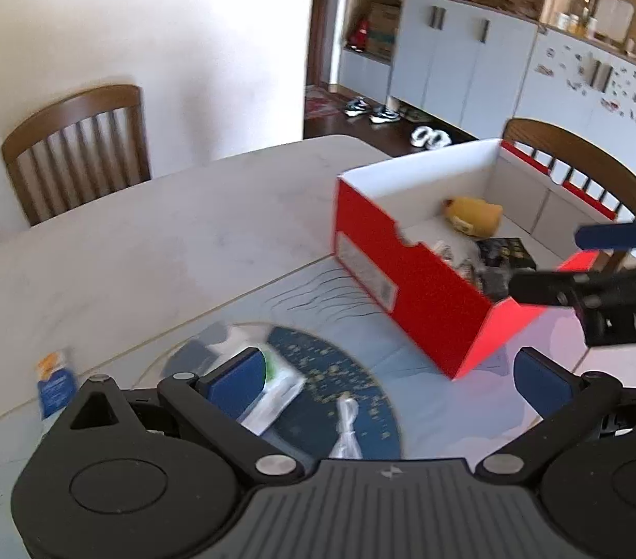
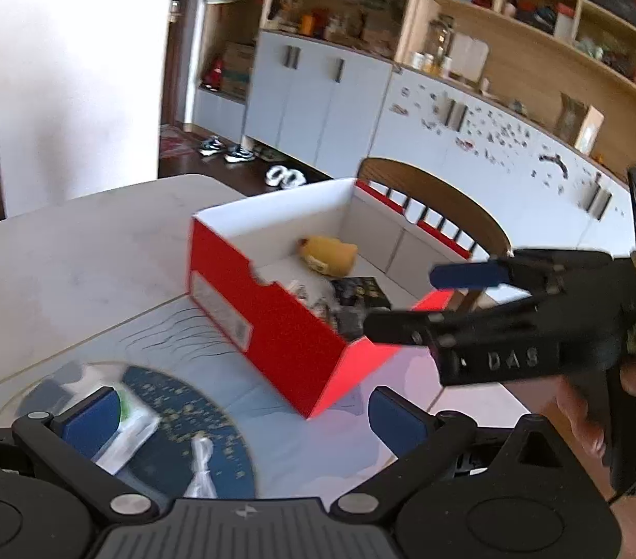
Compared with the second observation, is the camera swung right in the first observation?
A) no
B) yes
A
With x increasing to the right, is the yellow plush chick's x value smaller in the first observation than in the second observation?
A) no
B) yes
A
